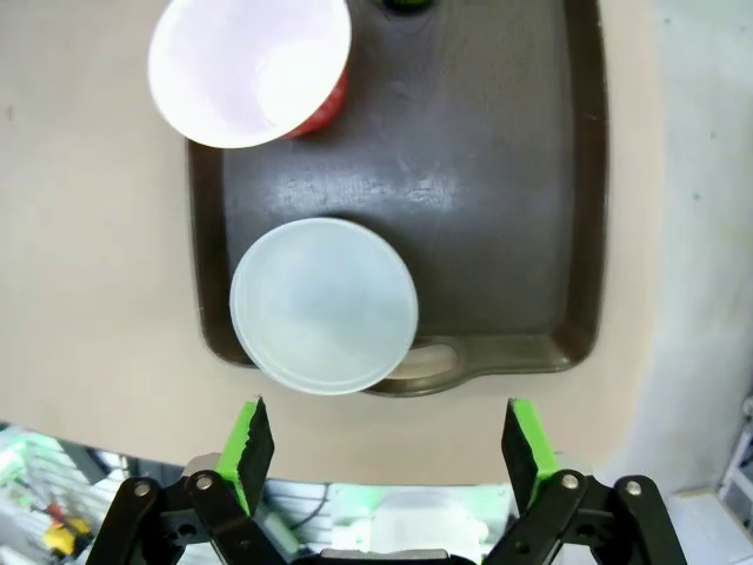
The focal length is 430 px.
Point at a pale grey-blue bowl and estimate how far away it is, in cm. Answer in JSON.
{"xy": [322, 305], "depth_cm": 28.2}
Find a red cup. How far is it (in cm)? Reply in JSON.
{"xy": [251, 66], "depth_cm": 17.5}
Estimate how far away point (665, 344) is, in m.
1.253
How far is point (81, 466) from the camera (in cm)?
54.0
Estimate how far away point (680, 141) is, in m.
1.077
